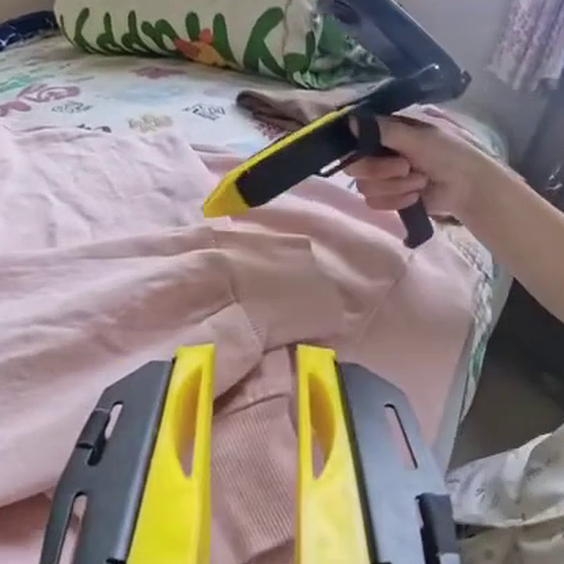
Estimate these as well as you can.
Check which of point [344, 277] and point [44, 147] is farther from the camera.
point [44, 147]
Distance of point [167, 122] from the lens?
589 millimetres
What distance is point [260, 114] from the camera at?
671 millimetres
